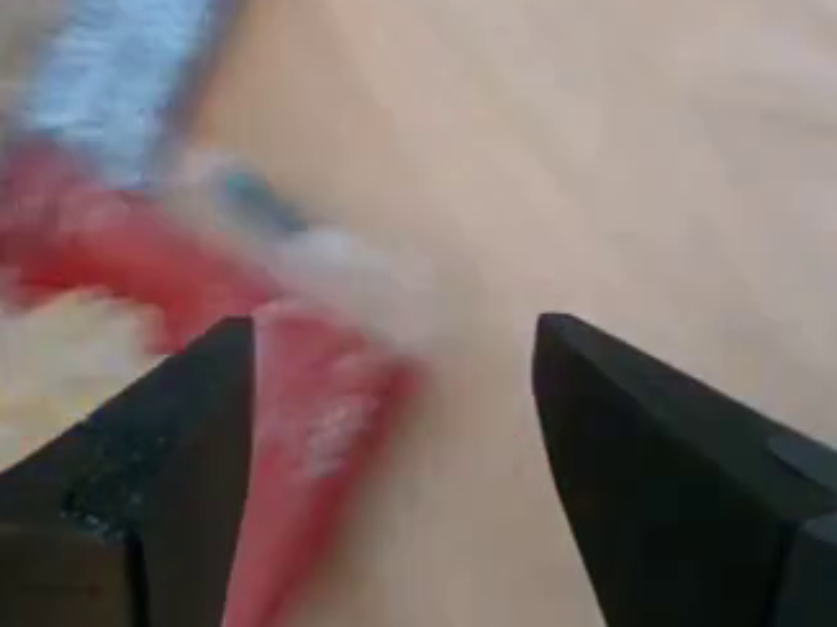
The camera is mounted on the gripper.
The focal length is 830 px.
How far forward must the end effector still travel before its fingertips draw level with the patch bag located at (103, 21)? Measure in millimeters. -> 97
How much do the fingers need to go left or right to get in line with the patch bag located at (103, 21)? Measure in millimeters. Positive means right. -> -59
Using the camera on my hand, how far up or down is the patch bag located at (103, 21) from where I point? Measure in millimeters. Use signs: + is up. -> 28
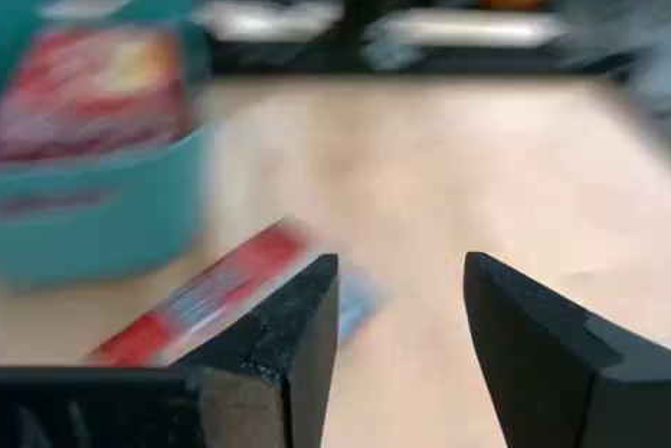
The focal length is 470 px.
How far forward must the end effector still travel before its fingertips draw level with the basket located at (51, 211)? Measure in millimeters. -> 138
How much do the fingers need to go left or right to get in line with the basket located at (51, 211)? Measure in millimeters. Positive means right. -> -178
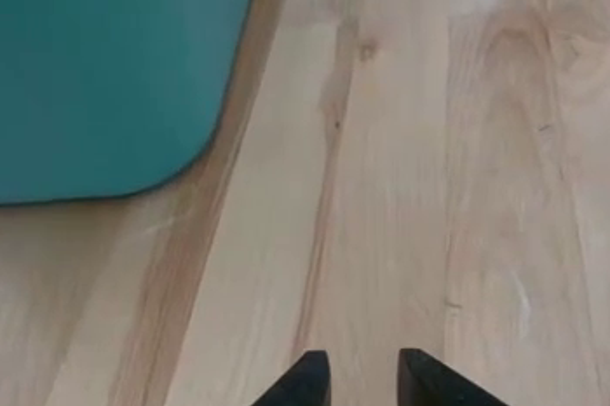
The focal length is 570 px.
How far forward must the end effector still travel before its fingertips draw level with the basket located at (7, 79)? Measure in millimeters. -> 102
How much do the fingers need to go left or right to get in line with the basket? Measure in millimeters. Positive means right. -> -111
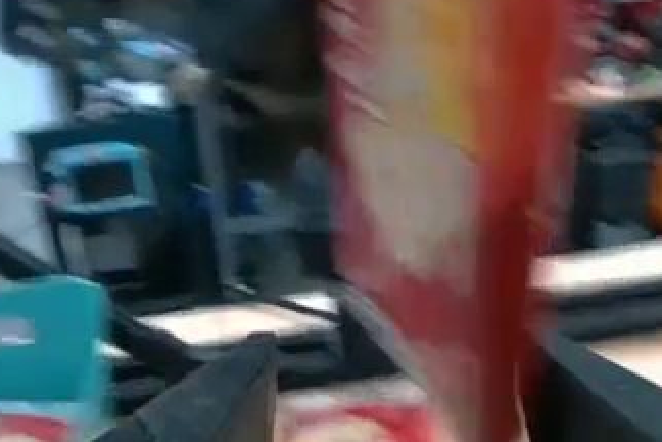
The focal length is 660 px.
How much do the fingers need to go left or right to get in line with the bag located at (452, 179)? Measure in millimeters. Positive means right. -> 6
